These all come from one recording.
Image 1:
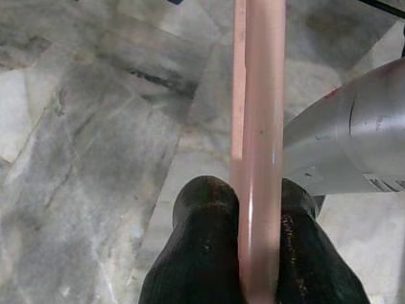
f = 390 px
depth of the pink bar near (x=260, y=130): 6.9 centimetres
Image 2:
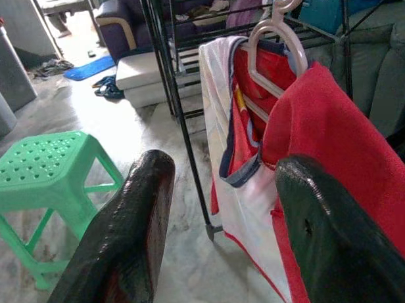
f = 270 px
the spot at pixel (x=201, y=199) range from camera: 85.7 centimetres
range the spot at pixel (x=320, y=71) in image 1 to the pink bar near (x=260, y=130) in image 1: 103.6 centimetres
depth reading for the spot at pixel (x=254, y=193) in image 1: 6.7 centimetres
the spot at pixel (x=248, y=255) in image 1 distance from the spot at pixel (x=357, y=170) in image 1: 27.3 centimetres
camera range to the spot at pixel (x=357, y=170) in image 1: 31.0 centimetres
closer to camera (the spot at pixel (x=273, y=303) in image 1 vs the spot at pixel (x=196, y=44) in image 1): the spot at pixel (x=273, y=303) in image 1
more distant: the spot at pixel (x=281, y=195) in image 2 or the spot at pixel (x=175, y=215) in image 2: the spot at pixel (x=175, y=215) in image 2
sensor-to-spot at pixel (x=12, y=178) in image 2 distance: 68.4 centimetres
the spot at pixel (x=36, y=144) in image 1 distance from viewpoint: 83.4 centimetres
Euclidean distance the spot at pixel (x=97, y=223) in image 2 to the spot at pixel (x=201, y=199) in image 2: 80.8 centimetres
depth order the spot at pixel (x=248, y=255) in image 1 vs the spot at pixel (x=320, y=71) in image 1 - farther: the spot at pixel (x=320, y=71) in image 1
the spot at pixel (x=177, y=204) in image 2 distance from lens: 105.5 centimetres
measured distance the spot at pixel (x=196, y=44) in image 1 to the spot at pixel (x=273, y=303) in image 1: 100.2 centimetres
